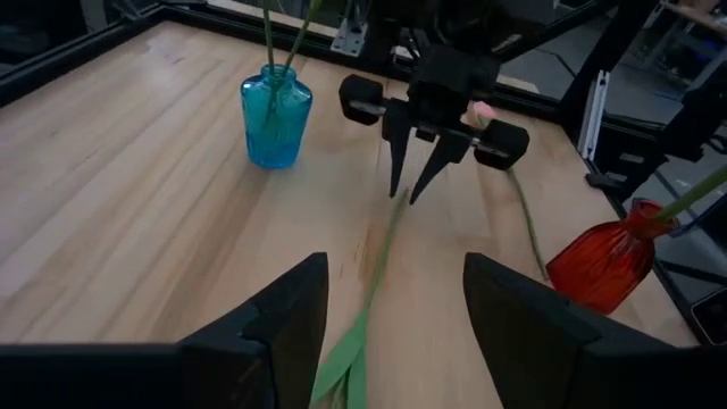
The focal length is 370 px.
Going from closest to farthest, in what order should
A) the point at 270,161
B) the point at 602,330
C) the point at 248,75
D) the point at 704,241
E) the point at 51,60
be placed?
1. the point at 602,330
2. the point at 270,161
3. the point at 51,60
4. the point at 248,75
5. the point at 704,241

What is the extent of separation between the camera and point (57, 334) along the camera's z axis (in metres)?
0.229

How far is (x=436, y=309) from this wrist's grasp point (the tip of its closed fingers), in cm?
21.6

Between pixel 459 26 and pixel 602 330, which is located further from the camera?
pixel 459 26

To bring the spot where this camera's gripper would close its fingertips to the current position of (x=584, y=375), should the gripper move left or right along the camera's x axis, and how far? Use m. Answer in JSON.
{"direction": "right", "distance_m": 0.024}

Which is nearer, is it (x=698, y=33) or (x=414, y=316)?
(x=414, y=316)

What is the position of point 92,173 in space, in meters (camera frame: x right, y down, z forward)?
(-0.249, -0.032, 0.332)

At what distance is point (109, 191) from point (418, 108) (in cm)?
29.0

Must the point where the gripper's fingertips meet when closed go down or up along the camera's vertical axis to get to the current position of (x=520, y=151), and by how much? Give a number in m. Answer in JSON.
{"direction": "up", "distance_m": 0.071}

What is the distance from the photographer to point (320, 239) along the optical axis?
1.108 ft

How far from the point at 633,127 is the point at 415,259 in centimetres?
61.3

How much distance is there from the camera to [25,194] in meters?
0.298

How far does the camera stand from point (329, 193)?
38.6 cm

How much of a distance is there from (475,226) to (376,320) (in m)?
0.172

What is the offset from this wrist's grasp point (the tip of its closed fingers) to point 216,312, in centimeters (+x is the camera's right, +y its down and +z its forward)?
(-11.8, 5.7, 15.4)

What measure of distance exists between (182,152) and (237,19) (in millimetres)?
380

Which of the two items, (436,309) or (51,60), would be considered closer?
(436,309)

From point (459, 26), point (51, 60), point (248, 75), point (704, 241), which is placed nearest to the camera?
point (459, 26)

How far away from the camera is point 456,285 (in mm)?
335

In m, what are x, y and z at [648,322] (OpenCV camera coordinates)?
(0.276, 0.112, 0.355)

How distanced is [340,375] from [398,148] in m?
0.209

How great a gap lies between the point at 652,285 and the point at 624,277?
0.123m

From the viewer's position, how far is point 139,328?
0.243 meters

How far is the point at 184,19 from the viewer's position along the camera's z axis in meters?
0.612

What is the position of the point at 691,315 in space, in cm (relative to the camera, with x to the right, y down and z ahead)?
(32.3, 10.6, 36.1)

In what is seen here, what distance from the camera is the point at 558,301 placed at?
0.074 m

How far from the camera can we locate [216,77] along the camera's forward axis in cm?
51.0
